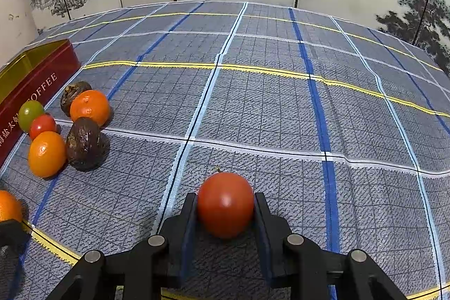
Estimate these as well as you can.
The straight-line distance between the red tomato at x=225, y=199 and the dark wrinkled fruit at x=86, y=142 is 4 inches.
The span of the red tomato at x=225, y=199 from edge to edge is 1 inch.
Of the orange fruit at x=48, y=150 and the red tomato at x=225, y=199, the camera is farther from the orange fruit.
